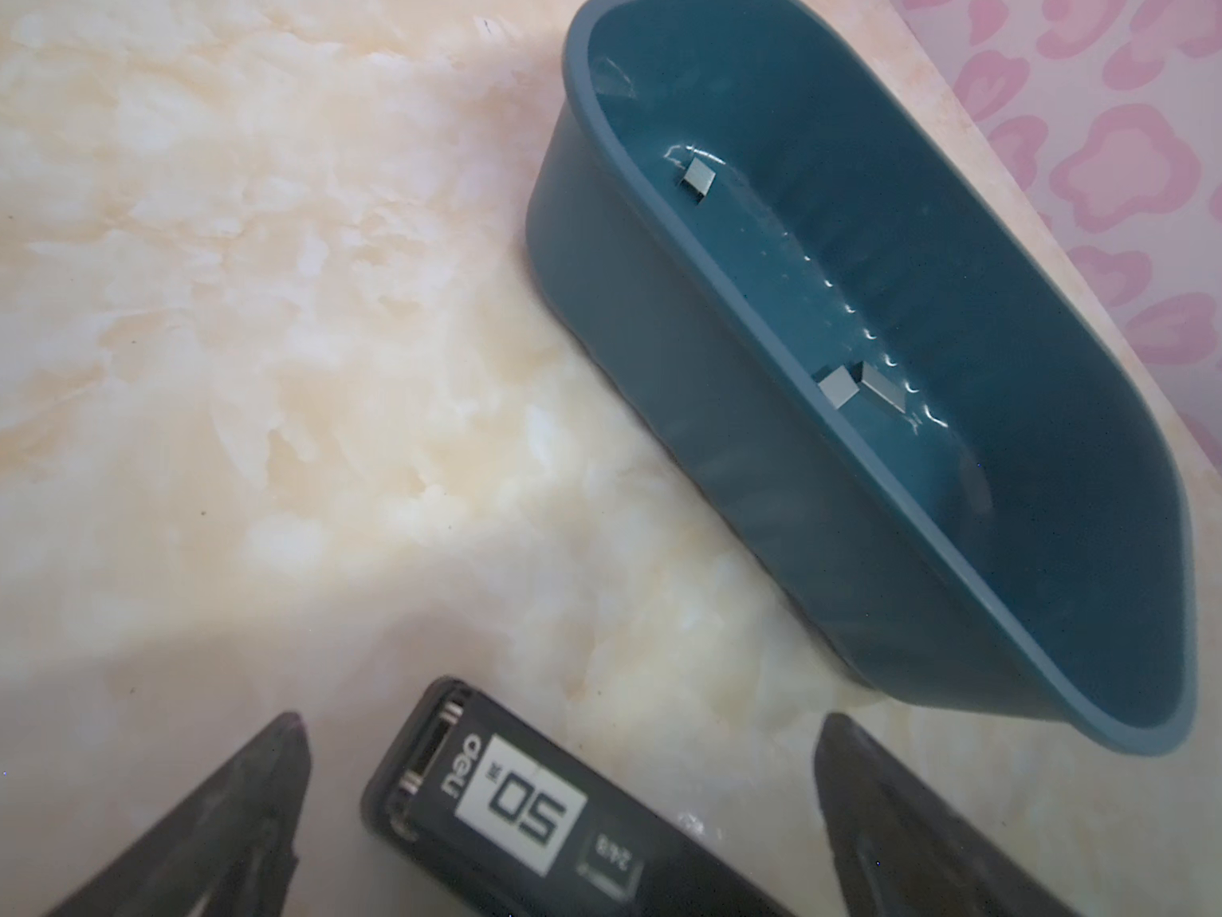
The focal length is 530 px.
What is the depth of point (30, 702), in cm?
10.0
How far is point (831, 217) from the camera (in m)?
0.241
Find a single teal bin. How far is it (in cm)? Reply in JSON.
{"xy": [639, 308], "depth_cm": 14.6}
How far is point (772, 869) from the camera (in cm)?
14.8
